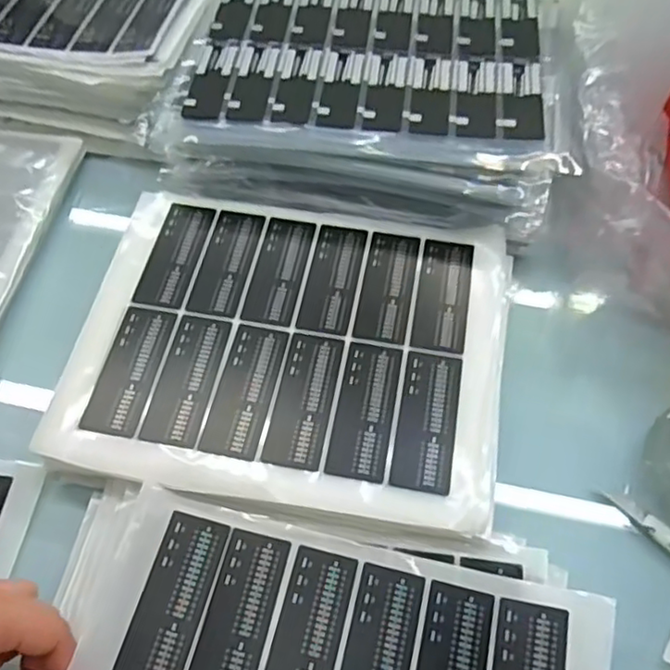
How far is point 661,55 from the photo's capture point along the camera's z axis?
476 mm

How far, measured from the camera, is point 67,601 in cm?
35.3

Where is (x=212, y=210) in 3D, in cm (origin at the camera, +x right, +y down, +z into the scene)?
(-9.3, -9.4, 48.2)

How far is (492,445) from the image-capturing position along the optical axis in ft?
1.271

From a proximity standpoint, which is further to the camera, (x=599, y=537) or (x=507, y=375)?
(x=507, y=375)

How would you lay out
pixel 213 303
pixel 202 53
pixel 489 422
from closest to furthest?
pixel 489 422
pixel 213 303
pixel 202 53

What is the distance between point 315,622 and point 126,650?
0.102m

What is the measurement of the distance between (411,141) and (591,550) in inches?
11.69

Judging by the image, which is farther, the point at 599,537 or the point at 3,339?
the point at 3,339

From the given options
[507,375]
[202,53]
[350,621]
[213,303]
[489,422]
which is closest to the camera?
[350,621]

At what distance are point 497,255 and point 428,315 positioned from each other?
73 millimetres

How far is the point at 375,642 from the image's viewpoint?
0.335 m

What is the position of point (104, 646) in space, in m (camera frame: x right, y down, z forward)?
(-0.123, 0.166, 0.329)

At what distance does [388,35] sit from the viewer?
506 millimetres

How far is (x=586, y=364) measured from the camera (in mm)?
533

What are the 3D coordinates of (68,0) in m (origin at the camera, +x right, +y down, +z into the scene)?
(-0.228, -0.285, 0.549)

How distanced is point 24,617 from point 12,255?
288 millimetres

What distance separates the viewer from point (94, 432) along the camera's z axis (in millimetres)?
387

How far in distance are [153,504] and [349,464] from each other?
0.386ft

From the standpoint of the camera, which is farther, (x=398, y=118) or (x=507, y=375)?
(x=507, y=375)

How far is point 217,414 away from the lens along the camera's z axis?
39.3 centimetres

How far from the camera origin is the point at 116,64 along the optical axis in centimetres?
50.3

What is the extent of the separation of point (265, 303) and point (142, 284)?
88mm
